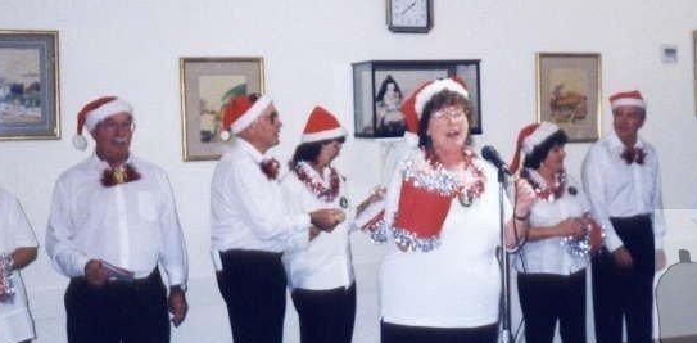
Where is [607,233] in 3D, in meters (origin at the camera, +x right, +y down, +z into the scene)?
(1.26, 0.30, 4.76)

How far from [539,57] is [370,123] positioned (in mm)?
1148

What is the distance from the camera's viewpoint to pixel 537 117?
5520mm

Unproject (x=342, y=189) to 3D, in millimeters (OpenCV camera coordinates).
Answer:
(-29, 81, 4432)

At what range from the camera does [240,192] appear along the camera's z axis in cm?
417

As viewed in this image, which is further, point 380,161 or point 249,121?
point 380,161

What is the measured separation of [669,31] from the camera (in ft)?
18.9

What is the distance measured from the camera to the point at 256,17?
16.5 feet

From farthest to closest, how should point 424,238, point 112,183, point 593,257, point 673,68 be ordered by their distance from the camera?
point 673,68
point 593,257
point 112,183
point 424,238

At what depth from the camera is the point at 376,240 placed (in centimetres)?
339

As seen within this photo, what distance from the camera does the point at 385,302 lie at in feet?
10.4

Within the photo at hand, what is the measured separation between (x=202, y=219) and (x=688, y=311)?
111 inches

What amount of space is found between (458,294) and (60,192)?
1944 millimetres

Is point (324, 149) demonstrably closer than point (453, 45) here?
Yes

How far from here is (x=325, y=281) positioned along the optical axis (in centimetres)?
425

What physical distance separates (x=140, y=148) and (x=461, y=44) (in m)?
1.81

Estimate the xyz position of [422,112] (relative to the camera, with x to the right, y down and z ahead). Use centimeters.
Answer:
(25, -20, 325)

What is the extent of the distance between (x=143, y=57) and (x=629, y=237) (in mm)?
2566

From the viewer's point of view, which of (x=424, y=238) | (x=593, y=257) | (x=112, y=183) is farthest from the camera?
(x=593, y=257)

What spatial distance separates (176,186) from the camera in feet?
16.2

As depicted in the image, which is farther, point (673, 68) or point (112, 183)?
point (673, 68)

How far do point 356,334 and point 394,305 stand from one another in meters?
2.19

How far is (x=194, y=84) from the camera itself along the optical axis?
492 cm
